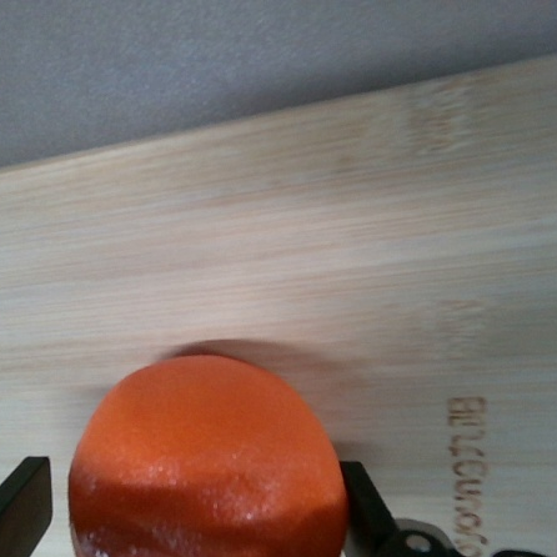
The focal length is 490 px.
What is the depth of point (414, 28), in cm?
11.6
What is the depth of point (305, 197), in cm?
12.7
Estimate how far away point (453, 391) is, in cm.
13.9
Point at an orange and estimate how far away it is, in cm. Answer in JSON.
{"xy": [209, 493], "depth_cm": 10.8}
